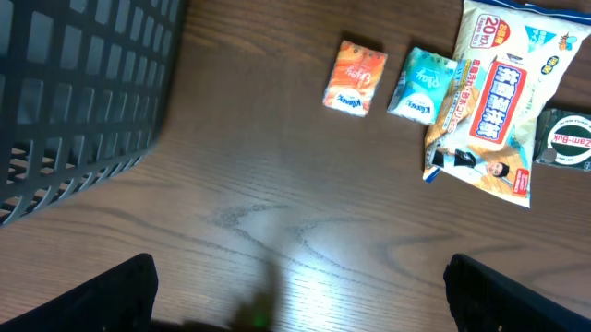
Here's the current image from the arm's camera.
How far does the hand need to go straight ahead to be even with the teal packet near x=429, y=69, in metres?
0.269 metres or so.
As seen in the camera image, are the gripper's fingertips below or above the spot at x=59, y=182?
In the camera image, the gripper's fingertips are below the spot at x=59, y=182.
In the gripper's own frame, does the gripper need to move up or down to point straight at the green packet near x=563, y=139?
Go down.
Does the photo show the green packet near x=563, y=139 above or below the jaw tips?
In the photo, the green packet near x=563, y=139 is above the jaw tips.
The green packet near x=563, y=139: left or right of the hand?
Right, as far as I can tell.
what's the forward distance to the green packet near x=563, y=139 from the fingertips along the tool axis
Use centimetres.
24.7 centimetres from the fingertips.
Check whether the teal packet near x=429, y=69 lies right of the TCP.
yes
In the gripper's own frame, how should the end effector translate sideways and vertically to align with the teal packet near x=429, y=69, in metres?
Shift 0.144 metres to the right and 0.024 metres up.
